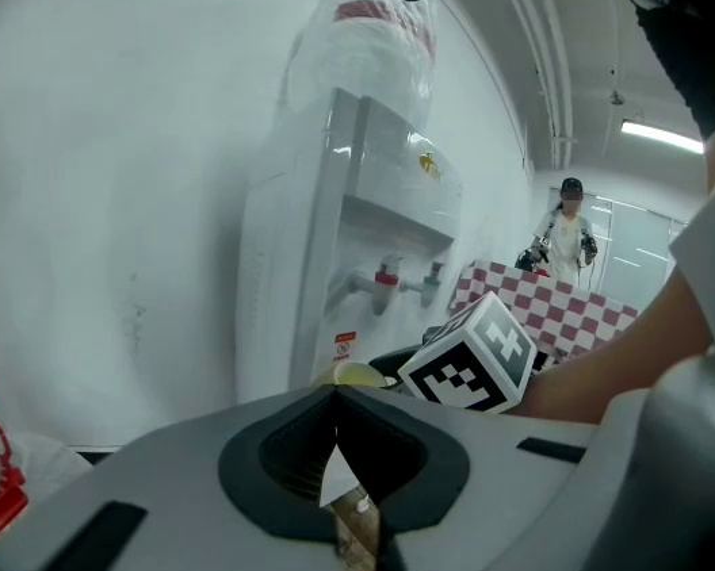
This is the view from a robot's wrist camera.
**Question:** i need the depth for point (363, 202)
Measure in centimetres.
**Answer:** 17.5 cm

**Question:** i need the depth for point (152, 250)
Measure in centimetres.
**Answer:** 24.7 cm

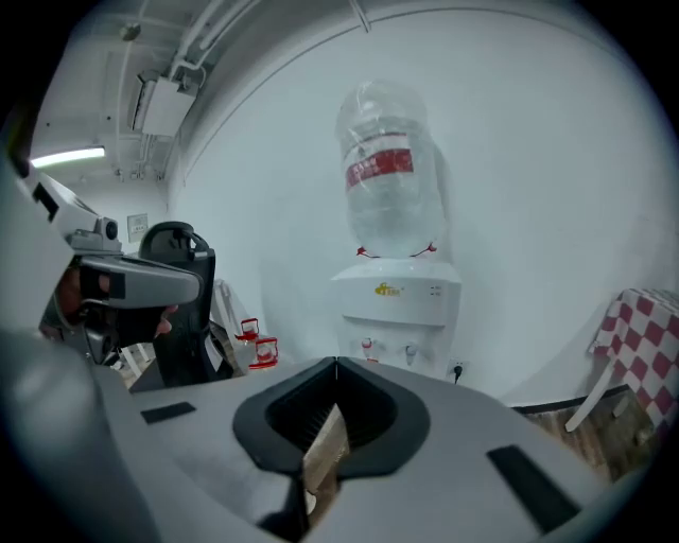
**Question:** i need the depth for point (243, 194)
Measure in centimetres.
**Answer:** 89.7 cm

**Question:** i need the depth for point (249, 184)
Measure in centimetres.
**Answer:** 84.4 cm

